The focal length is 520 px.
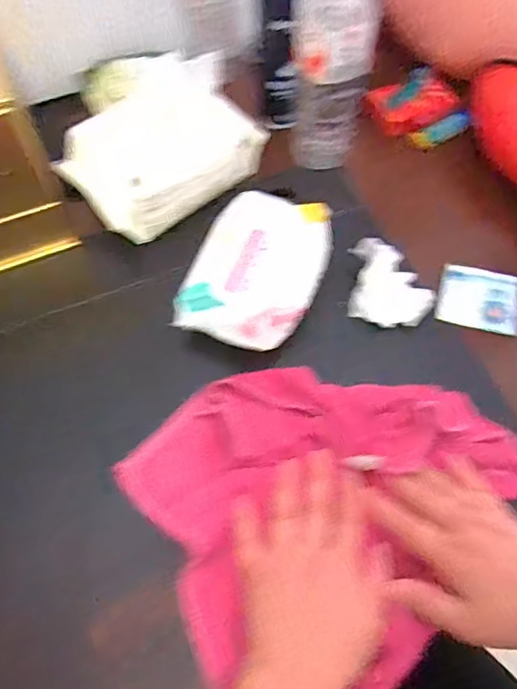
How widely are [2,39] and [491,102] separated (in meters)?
0.537

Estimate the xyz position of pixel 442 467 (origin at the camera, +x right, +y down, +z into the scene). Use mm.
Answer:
(151, 101, 417)

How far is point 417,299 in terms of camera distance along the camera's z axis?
50.3cm

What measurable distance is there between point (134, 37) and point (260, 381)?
1.531ft

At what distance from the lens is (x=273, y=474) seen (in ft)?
1.375

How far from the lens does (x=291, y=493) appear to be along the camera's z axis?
410 millimetres

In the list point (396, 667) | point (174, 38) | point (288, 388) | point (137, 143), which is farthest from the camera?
point (174, 38)

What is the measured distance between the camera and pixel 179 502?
40.4cm

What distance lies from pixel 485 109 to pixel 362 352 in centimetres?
30.4

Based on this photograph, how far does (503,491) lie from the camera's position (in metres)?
0.415

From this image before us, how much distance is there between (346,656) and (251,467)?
0.154 meters

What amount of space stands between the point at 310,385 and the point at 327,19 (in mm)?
329

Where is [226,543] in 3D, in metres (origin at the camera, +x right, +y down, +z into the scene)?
(-0.024, 0.152, 0.387)

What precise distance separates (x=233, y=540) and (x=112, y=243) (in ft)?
1.150

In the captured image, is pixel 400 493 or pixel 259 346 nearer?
pixel 400 493

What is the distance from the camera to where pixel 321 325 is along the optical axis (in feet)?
1.833

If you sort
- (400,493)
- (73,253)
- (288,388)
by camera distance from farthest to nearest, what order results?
1. (73,253)
2. (288,388)
3. (400,493)

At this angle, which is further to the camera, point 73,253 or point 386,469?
point 73,253

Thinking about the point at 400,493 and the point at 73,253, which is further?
the point at 73,253

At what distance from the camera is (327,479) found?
415 mm

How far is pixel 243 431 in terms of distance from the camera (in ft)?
1.434

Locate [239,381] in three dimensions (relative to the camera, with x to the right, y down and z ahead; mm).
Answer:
(-17, 34, 470)

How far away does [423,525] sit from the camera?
379mm
